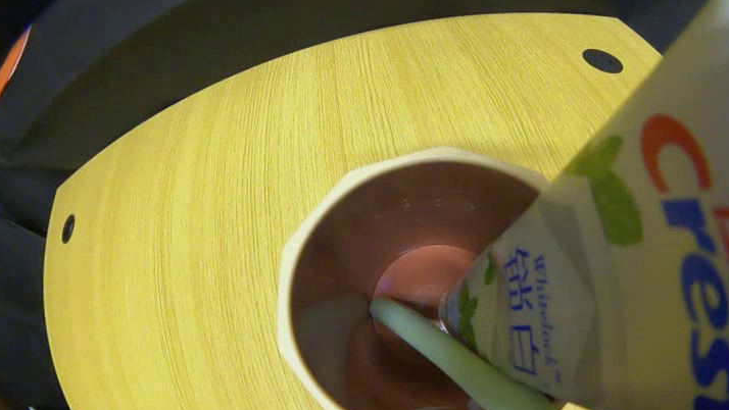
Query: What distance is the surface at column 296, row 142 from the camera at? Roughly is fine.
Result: 0.26m
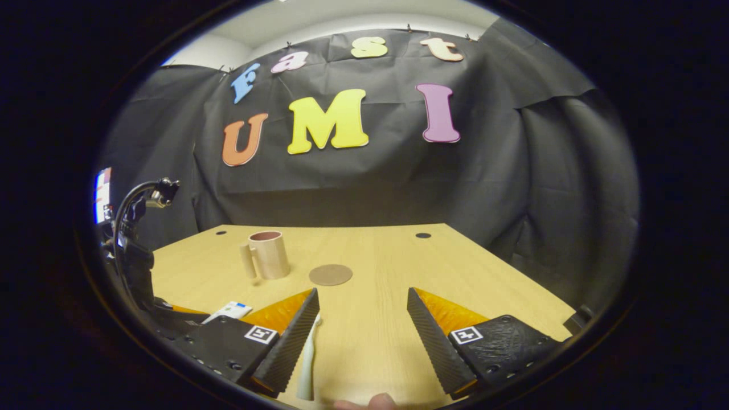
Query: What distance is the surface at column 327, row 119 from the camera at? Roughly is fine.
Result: 0.66m
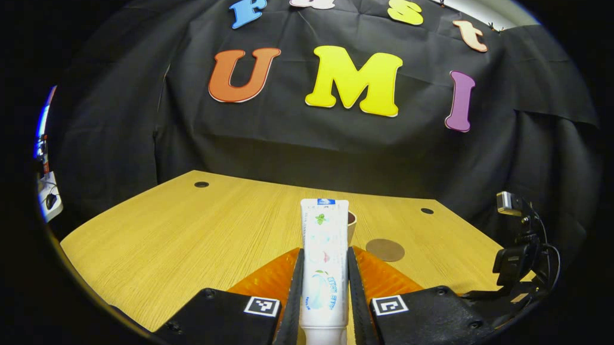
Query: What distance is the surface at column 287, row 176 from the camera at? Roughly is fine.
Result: 0.70m
